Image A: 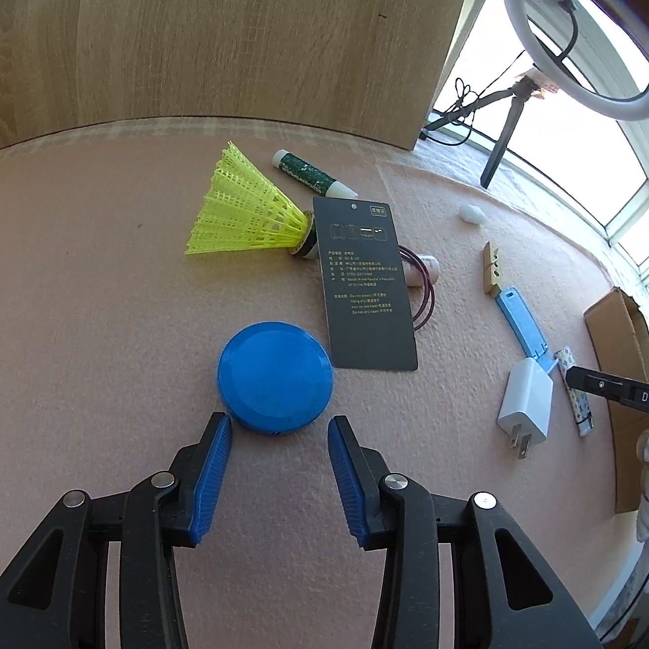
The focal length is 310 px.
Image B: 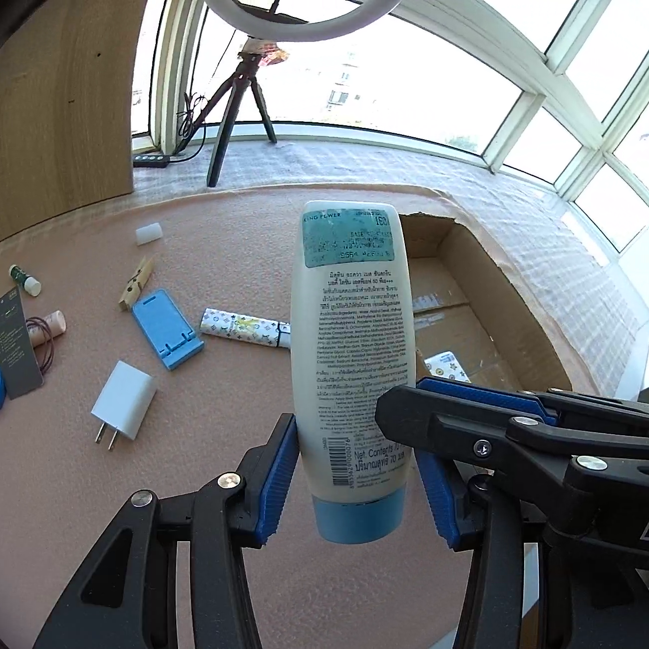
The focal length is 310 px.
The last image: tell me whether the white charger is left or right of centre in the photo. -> Left
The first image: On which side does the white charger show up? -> Right
